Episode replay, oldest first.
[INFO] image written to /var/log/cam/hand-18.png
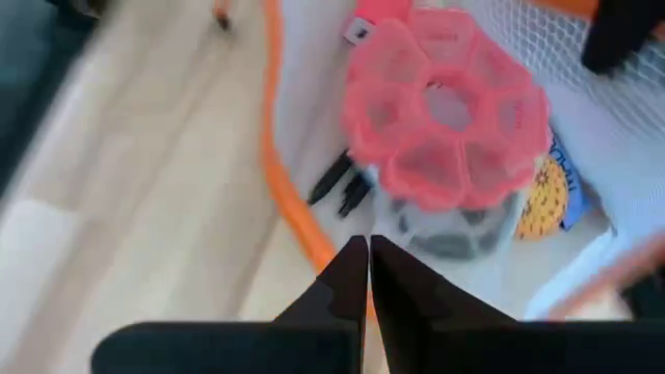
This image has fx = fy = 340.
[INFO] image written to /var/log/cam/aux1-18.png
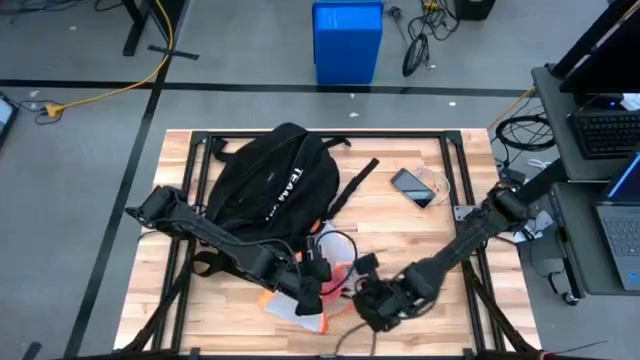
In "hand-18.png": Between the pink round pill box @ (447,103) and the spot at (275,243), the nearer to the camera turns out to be the pink round pill box @ (447,103).
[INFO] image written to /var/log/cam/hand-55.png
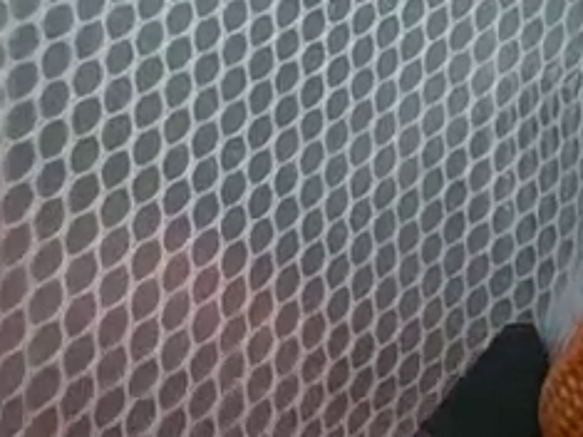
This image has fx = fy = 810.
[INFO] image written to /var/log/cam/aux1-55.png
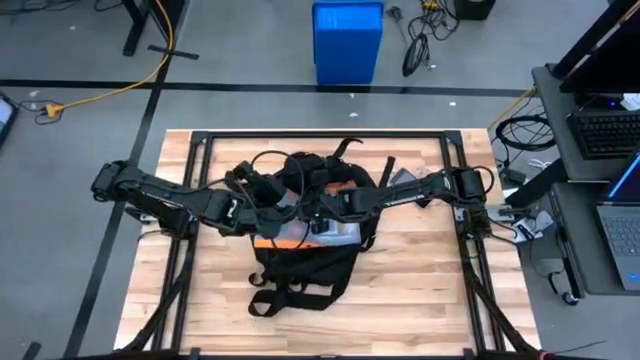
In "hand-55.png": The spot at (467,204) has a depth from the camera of 13 cm.
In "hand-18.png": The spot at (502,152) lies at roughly 17 cm from the camera.
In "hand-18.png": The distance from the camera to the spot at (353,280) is 7 cm.
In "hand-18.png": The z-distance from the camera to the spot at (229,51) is 22 cm.
